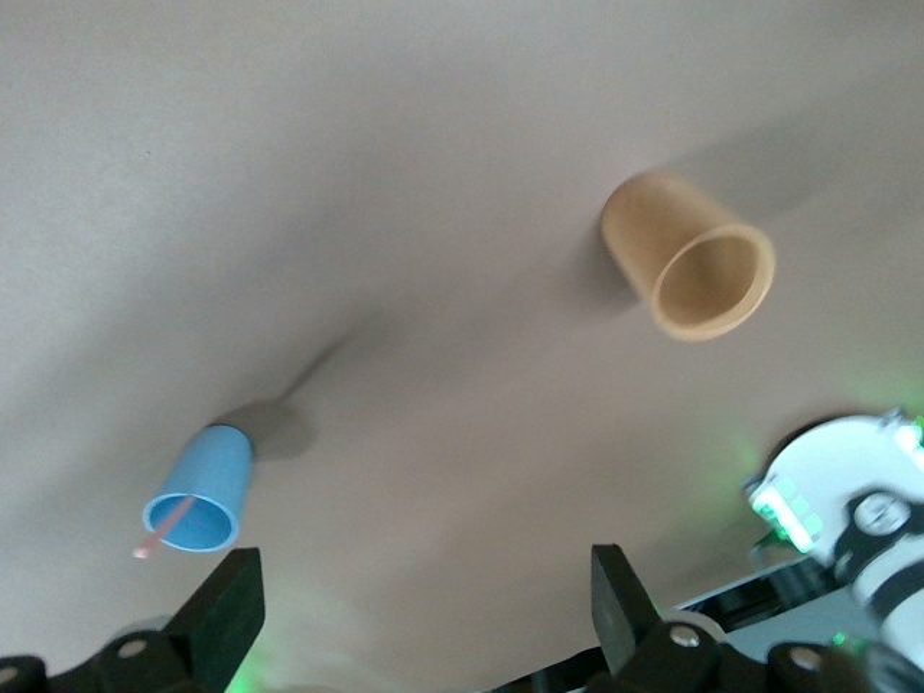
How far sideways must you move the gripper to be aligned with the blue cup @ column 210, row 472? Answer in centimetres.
left by 21.6
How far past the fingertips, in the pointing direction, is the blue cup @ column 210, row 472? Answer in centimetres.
33.0
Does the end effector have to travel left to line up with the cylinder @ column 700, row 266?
No
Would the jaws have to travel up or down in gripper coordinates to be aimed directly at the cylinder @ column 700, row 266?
up
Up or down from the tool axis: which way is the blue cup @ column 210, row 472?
down
